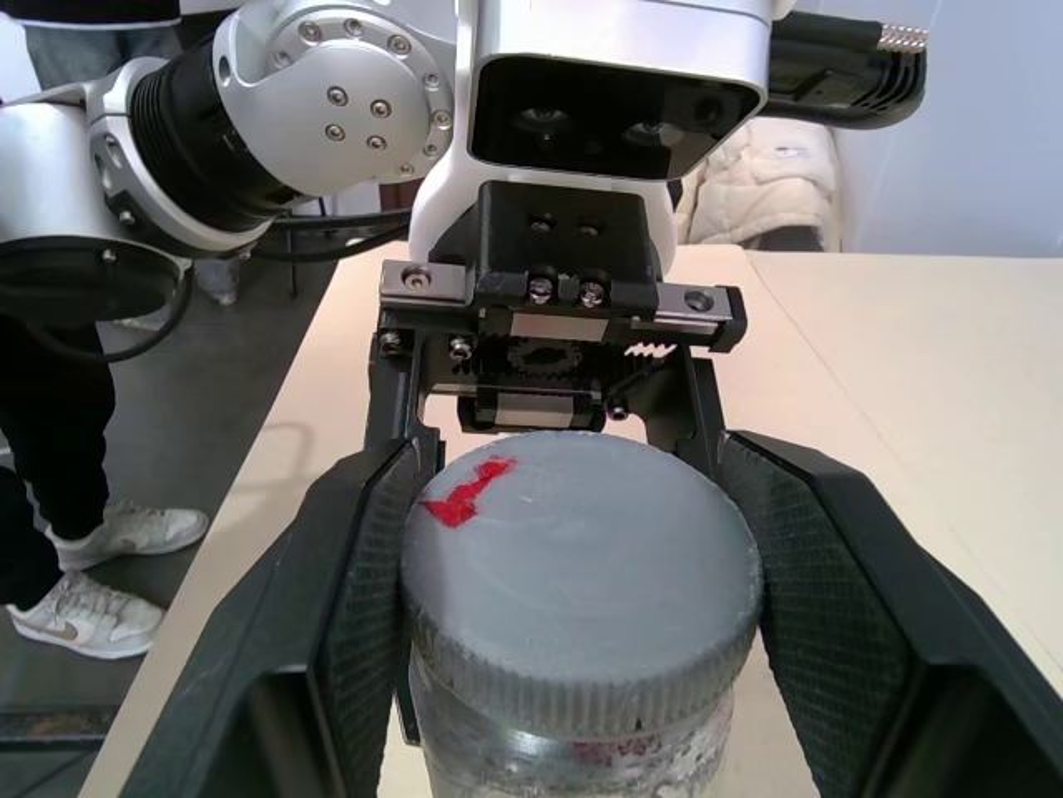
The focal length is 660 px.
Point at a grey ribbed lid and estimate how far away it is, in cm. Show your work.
Location: (582, 574)
Opposite edges: (406, 586), (759, 586)
Span in pixels = 759 - 406 = 353 px
Physical span ~ 4.3 cm
Distance from the camera = focal length * physical span / span in pixels = 660 * 4.3 / 353 = 8.0 cm
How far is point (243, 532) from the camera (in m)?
0.327
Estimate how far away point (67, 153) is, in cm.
21.7
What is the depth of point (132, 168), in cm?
20.9
